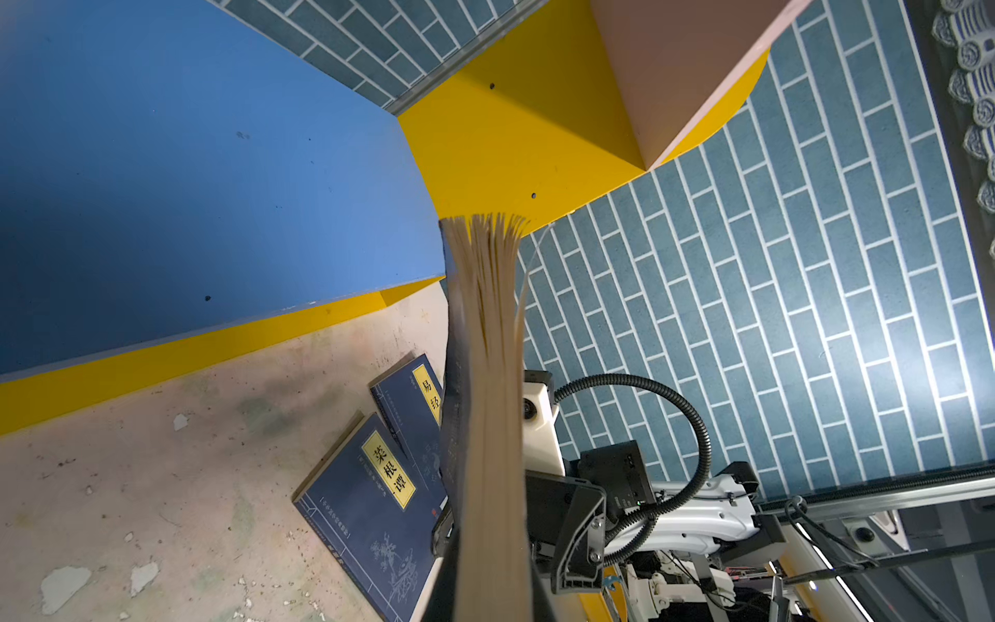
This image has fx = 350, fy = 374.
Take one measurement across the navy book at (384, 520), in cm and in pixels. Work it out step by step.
Physical size ≈ 13.8 cm
Edges: (336, 558), (425, 489)
Size in the image = √((425 − 336)² + (558 − 489)²) = 113 px
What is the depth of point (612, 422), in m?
0.778
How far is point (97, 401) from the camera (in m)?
0.227
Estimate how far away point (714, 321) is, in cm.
67.1
